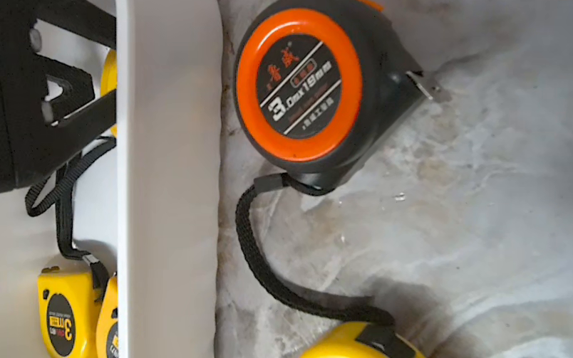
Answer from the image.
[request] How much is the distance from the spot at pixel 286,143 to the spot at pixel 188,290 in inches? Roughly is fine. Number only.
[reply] 3
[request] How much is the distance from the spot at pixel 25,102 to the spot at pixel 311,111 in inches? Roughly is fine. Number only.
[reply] 4
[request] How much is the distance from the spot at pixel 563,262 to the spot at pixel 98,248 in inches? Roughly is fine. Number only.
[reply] 9
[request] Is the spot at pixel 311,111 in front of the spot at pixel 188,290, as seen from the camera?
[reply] yes
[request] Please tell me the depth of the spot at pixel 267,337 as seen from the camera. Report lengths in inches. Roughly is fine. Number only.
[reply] 9
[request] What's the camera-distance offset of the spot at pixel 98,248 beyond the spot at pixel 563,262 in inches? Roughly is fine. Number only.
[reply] 5
